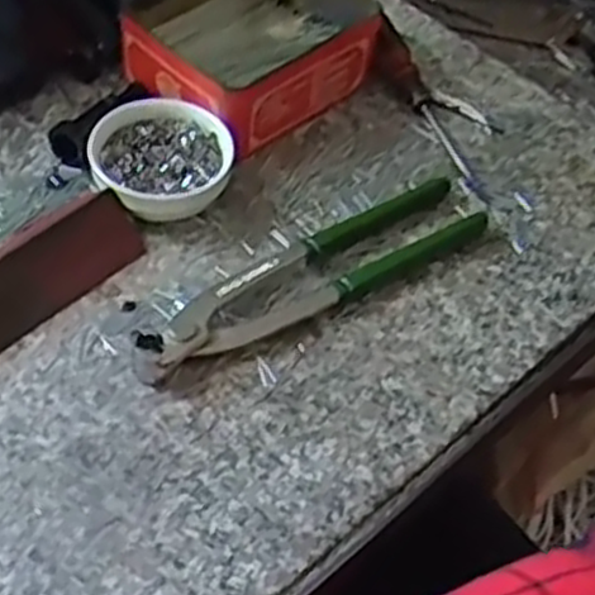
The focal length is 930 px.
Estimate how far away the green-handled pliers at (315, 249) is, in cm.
45.1
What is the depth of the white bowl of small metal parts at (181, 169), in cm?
47.4
